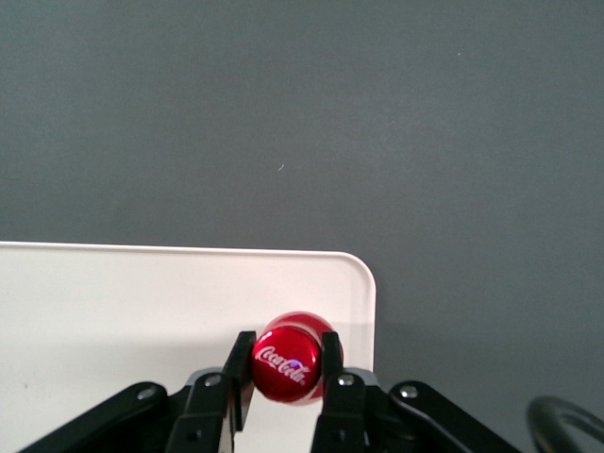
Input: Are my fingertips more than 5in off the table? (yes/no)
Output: Yes.
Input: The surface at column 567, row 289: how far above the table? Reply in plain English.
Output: Relative to the table, the height of the surface at column 567, row 289 is 0.0in.
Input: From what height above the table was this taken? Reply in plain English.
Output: The camera is 13.1in above the table.
